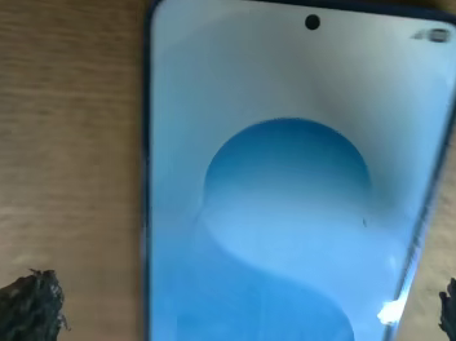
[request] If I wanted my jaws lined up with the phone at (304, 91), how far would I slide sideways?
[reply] Right: 1.1 centimeters
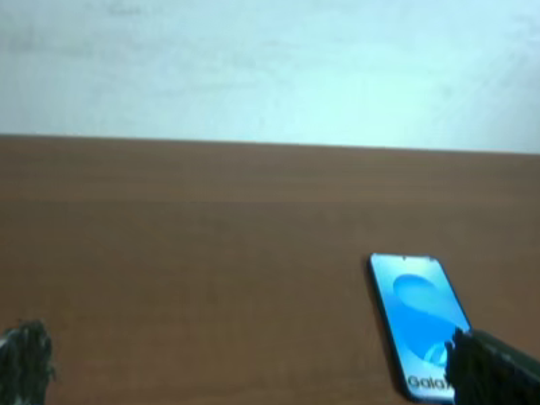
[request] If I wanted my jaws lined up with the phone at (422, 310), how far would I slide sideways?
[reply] Right: 15.0 centimeters
